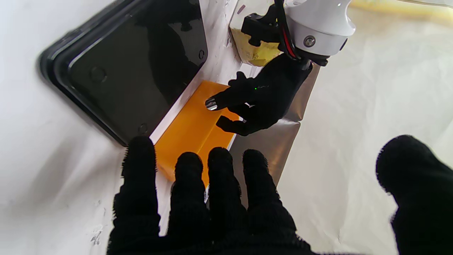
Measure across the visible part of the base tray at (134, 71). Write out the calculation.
Real span ~ 10.9 cm
Edge pixels: (94, 15), (182, 93)
Span in the image = sqrt((182 - 94)**2 + (93 - 15)**2) = 118 px
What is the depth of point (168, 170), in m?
0.248
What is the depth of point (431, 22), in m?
0.769
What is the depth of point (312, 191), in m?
0.560
